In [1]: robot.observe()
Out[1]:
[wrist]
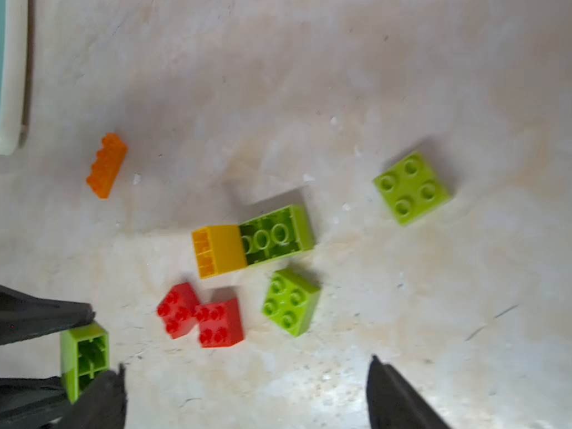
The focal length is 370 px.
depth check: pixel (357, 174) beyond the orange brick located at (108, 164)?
No
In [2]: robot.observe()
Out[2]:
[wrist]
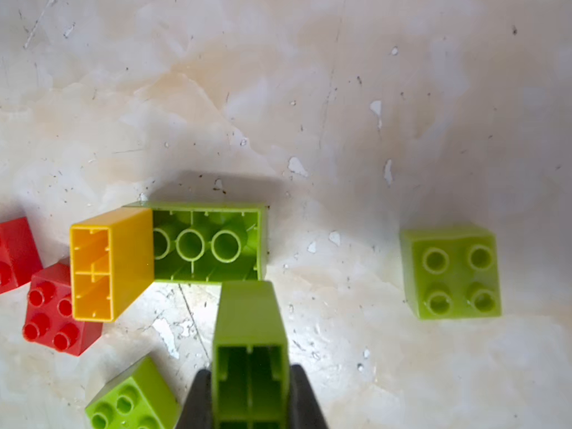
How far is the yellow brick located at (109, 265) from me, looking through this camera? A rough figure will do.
About 12 cm
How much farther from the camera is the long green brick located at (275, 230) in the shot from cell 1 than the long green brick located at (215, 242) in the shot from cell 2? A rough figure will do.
12 cm
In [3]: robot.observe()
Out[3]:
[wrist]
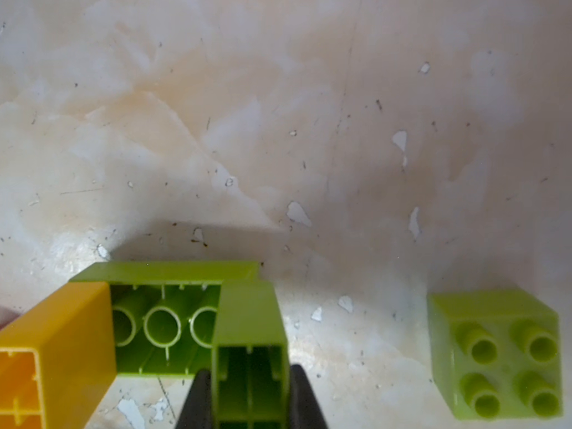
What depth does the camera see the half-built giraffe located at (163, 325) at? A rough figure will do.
About 12 cm
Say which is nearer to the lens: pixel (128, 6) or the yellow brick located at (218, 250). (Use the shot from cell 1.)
The yellow brick located at (218, 250)
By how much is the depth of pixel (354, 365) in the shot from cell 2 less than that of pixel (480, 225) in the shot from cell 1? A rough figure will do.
4 cm
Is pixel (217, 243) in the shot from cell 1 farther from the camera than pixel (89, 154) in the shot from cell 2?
Yes
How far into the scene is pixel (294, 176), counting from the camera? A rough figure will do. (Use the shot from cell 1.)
About 29 cm
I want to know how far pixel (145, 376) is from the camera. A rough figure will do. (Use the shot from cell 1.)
About 37 cm
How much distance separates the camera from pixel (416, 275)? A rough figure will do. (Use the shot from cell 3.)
About 14 cm
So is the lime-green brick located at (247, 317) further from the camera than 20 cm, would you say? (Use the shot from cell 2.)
No
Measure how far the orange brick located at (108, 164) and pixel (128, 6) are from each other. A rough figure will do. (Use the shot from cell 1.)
About 17 cm
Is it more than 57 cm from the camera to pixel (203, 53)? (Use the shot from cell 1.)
No
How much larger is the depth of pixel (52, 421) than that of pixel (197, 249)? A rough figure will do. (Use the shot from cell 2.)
About 4 cm
